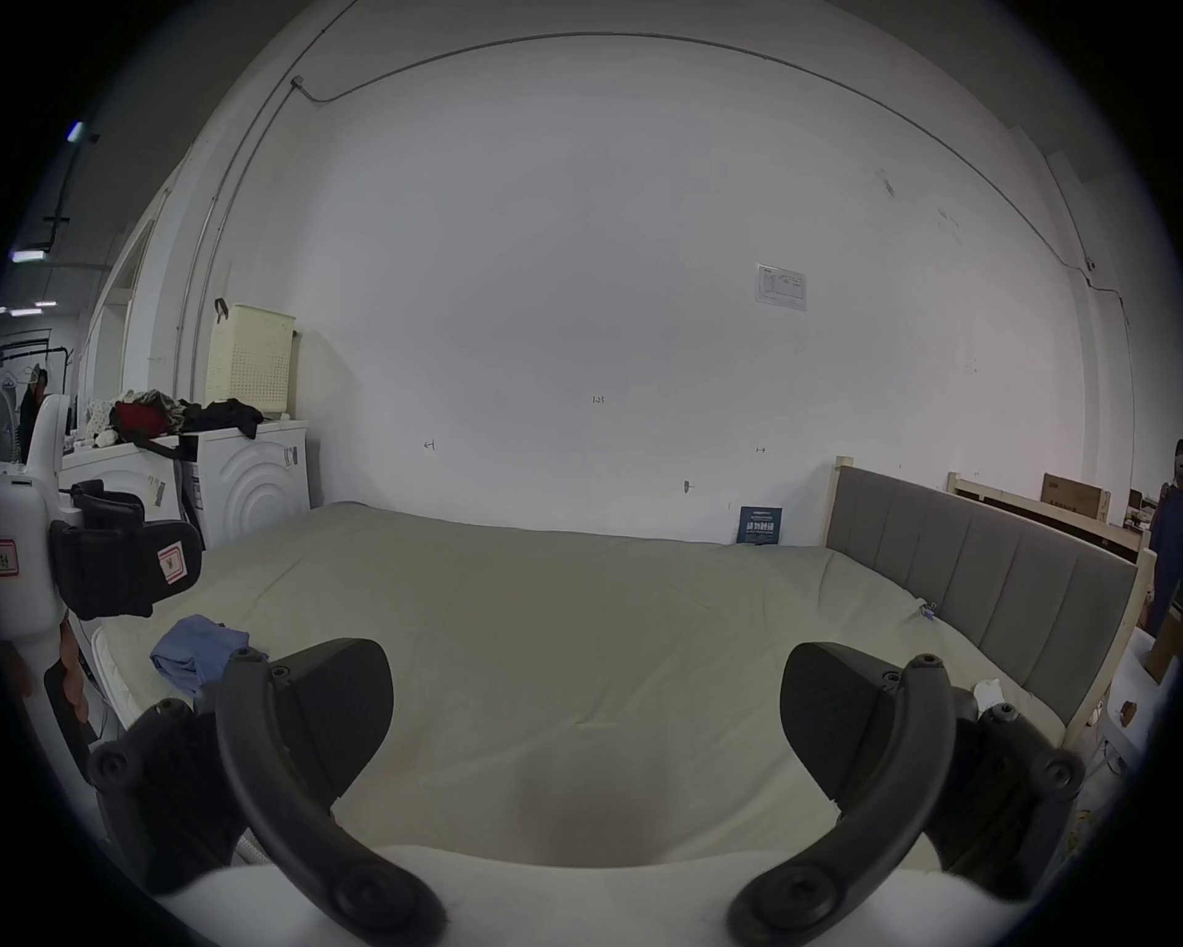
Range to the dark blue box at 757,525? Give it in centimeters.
121.8 centimetres.
